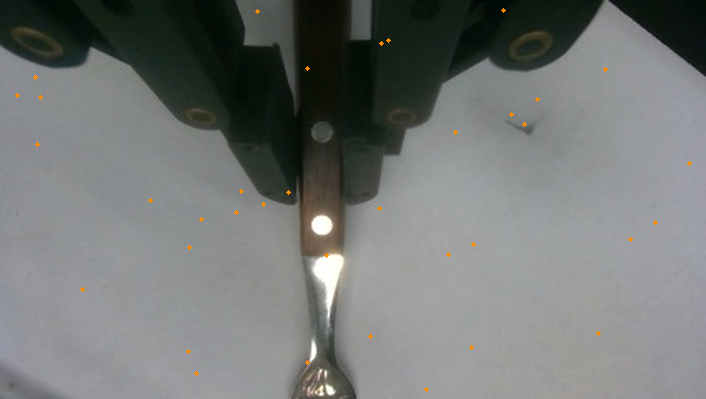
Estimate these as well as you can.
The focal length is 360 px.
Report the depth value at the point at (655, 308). 0.128 m
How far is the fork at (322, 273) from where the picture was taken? 0.097 m
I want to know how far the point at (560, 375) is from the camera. 0.132 m
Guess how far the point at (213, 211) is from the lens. 0.120 m
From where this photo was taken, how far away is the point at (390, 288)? 0.125 m
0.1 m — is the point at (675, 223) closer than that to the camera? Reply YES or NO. NO
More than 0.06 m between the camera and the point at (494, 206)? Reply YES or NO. YES
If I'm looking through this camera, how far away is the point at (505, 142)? 0.118 m
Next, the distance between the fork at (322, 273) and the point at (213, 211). 0.047 m
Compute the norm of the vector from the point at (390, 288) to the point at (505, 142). 0.062 m
